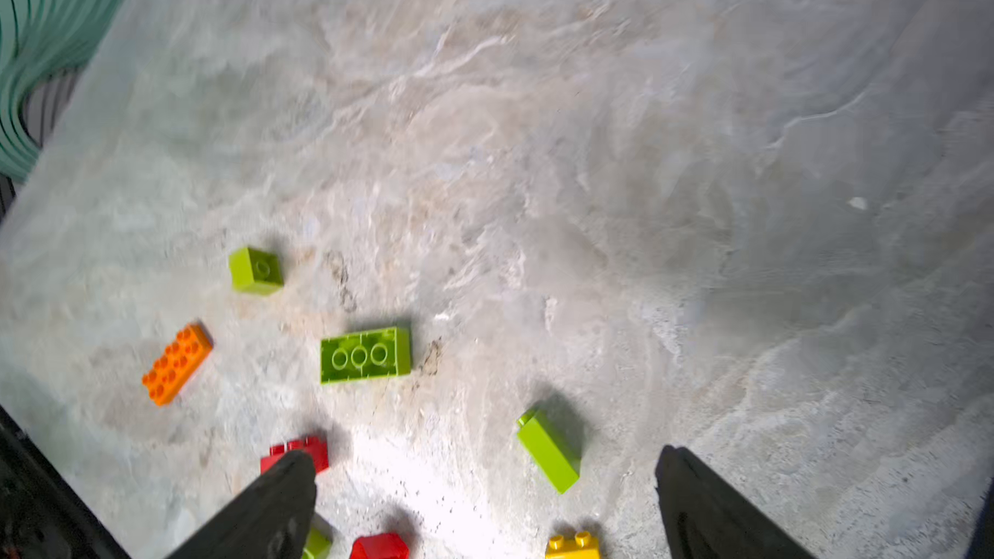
Input: Scanning the gripper left-to-right across the camera view, does it line up with the short lime brick @ (x=255, y=266) after or before crossing where it is now?
Output: before
Input: With image rows numbered from the top starting at zero, is the row number of the short lime brick @ (x=255, y=266) larger than that of the lime green plastic brick @ (x=368, y=354)?
Output: no
